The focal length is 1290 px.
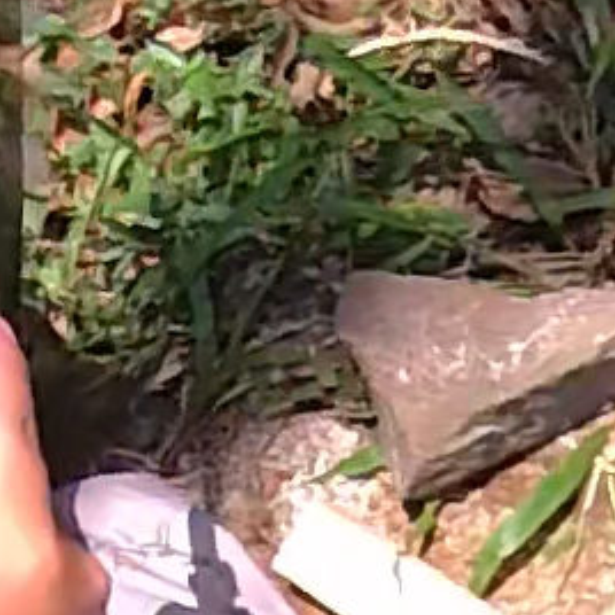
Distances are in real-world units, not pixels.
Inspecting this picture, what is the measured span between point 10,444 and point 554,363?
1.113ft

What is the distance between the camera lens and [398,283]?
0.728m

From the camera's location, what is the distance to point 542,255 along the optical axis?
75.4 centimetres

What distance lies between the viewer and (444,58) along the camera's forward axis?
33.05 inches

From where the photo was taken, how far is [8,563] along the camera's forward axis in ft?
1.254

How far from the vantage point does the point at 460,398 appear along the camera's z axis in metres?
0.680

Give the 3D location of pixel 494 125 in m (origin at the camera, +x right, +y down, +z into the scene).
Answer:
(0.114, -0.111, 0.782)

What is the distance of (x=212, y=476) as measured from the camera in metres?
0.788

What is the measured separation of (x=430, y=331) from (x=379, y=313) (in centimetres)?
3.3

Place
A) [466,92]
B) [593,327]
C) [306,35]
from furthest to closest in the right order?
[306,35], [466,92], [593,327]

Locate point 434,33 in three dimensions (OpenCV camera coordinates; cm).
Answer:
(8.3, -17.9, 84.0)

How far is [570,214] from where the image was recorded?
0.745 meters

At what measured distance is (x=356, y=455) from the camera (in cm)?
74.6

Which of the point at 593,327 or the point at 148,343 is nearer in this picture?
the point at 593,327

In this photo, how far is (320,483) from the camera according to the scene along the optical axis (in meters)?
0.765

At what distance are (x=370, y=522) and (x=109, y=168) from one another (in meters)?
0.341

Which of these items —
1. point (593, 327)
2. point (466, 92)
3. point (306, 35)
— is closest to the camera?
point (593, 327)

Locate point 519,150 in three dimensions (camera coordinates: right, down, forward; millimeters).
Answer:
(129, -95, 781)

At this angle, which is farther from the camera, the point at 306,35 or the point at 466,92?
the point at 306,35

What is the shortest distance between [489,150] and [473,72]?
0.222ft

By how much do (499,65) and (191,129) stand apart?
20.5cm

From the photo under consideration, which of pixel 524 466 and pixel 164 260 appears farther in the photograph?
pixel 164 260

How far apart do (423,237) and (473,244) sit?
0.107 ft
